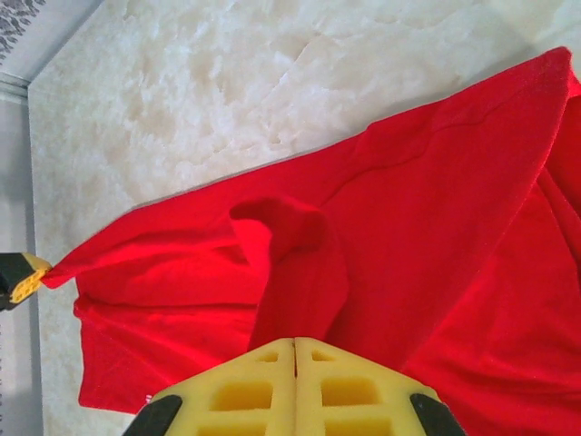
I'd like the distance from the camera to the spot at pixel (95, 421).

Roughly 49.8cm

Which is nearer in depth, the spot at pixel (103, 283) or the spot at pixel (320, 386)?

The spot at pixel (320, 386)

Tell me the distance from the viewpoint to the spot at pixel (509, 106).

Roughly 20.8cm

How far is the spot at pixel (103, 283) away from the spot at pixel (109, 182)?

Roughly 14.2cm

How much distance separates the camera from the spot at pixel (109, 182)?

Roughly 50.2cm

